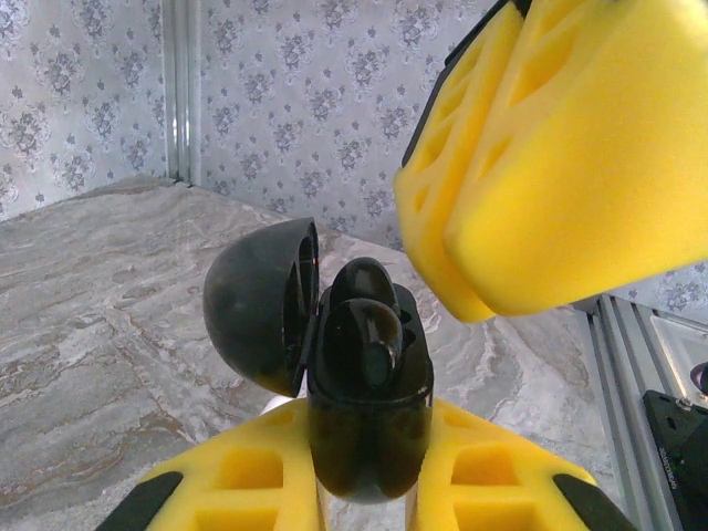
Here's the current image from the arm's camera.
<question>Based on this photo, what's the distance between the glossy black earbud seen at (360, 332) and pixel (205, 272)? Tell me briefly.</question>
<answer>Best guess: 0.473 m.</answer>
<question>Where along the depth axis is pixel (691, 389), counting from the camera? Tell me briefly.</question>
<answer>Approximately 0.475 m.</answer>
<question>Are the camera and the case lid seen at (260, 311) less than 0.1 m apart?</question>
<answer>Yes</answer>
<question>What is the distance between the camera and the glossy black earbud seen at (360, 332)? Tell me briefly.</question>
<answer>About 0.064 m from the camera.</answer>
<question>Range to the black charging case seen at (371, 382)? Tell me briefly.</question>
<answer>Roughly 0.064 m from the viewpoint.</answer>
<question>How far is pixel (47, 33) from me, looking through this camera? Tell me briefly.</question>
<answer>0.511 m.</answer>
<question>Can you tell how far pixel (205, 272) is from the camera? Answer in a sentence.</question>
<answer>It's about 0.505 m away.</answer>
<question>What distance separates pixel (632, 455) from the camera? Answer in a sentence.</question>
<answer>I'd estimate 0.382 m.</answer>
